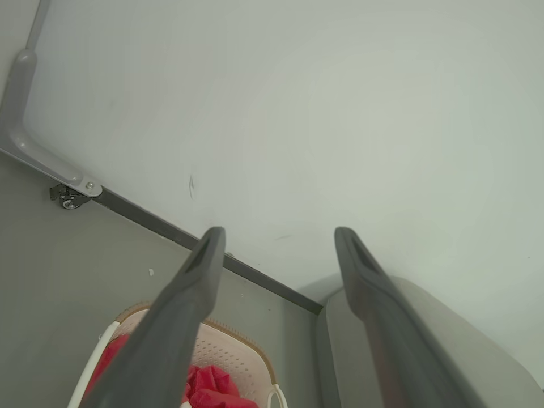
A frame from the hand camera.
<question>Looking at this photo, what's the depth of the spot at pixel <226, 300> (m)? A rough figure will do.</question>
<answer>0.73 metres.</answer>
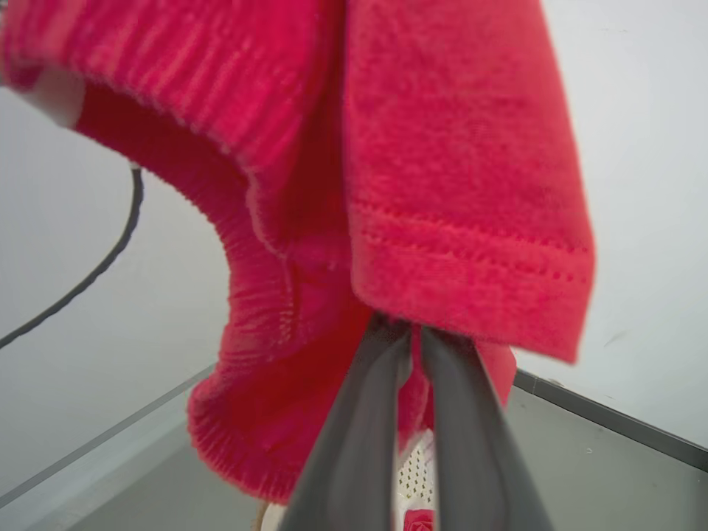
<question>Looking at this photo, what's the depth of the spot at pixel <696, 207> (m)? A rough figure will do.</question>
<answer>0.37 metres.</answer>
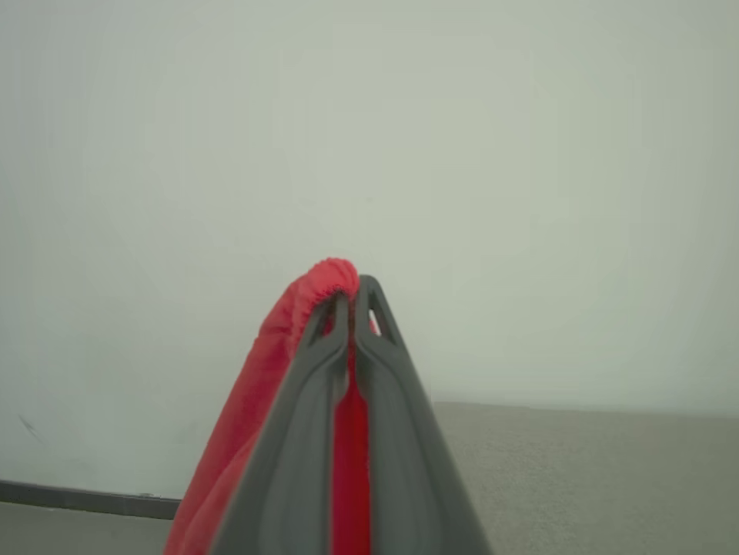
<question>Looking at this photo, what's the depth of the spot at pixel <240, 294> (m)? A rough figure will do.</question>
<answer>0.51 metres.</answer>
